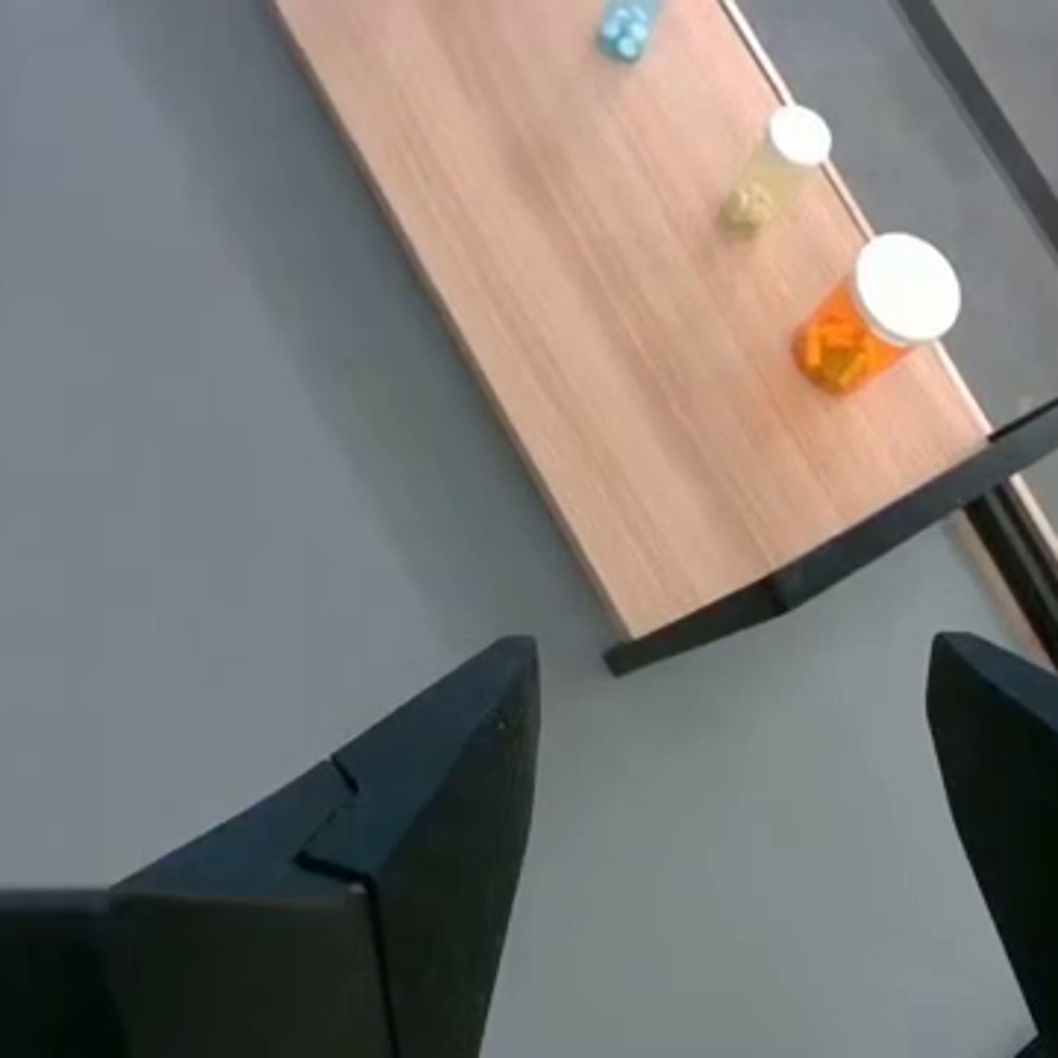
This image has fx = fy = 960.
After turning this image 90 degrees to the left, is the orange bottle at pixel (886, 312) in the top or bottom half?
top
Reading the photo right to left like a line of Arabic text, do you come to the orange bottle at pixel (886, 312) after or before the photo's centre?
before
